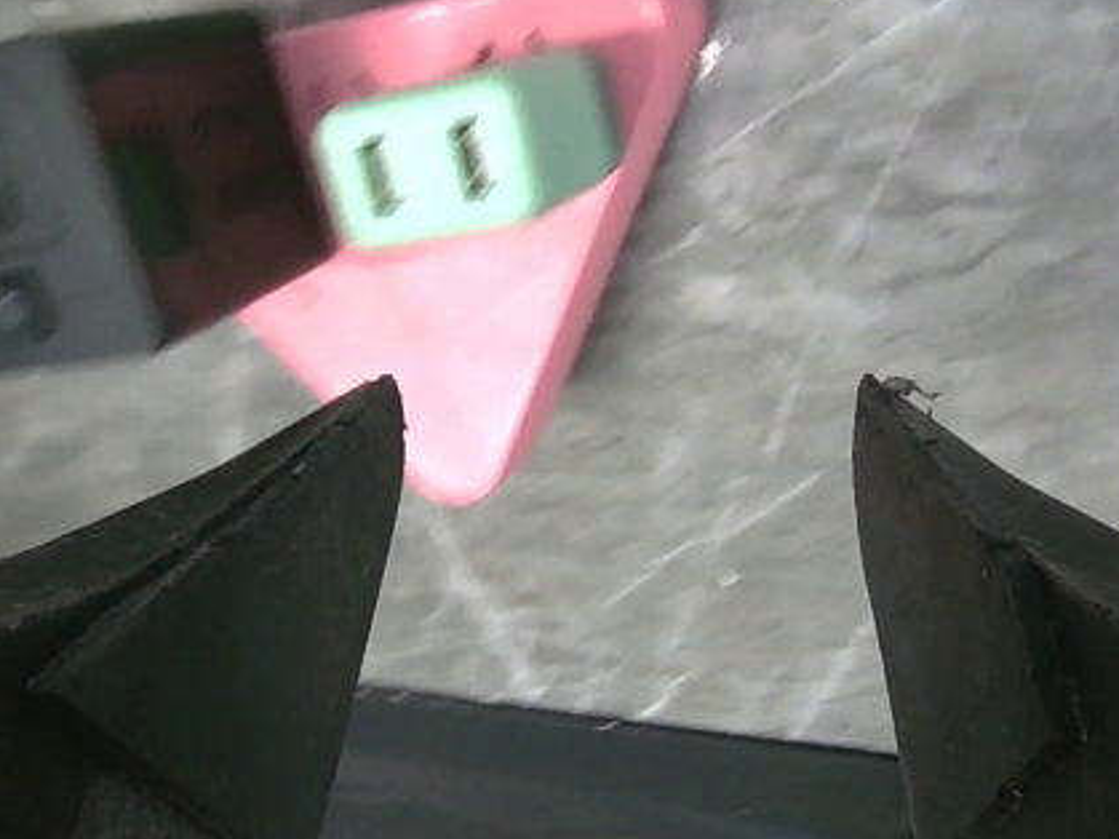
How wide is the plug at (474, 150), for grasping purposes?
The span of the plug at (474, 150) from edge to edge is 2.5 centimeters.
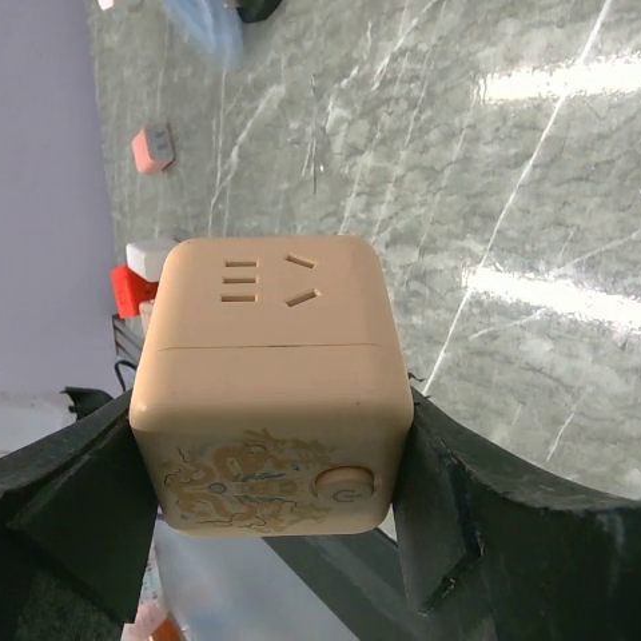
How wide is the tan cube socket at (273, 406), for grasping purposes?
The span of the tan cube socket at (273, 406) from edge to edge is 5.3 centimeters.
